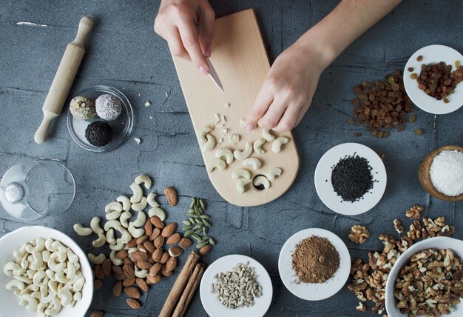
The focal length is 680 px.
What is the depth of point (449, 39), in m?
0.980
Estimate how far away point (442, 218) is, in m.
0.978
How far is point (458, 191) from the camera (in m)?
0.942
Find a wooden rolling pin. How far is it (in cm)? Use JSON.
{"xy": [63, 79], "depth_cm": 96.7}
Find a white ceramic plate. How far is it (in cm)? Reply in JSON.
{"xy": [328, 185], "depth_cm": 96.0}
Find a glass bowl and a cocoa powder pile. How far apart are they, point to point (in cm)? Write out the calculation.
Glass bowl: pixel (115, 124), depth ≈ 98.7 cm
Cocoa powder pile: pixel (315, 260), depth ≈ 94.4 cm
Difference across the image ≈ 34.1 cm
Depth difference = 98.7 − 94.4 = 4.3 cm
Distance = √(difference across the image² + depth difference²) = √(34.1² + 4.3²) = 34.4 cm
